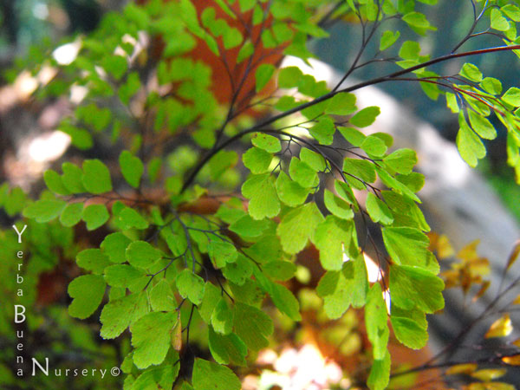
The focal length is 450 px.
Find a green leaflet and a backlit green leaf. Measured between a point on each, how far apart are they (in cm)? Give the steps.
Green leaflet: at (377, 321), depth ≈ 9.9 cm
Backlit green leaf: at (152, 338), depth ≈ 10.2 cm
Offset across the image ≈ 5.0 cm
Depth offset = 10.2 − 9.9 = 0.3 cm
Straight-line distance = √(offset across the image² + depth offset²) = √(5.0² + 0.3²) = 5.0 cm
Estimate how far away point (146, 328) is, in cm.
10.2
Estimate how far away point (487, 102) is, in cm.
11.7
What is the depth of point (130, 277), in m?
0.111
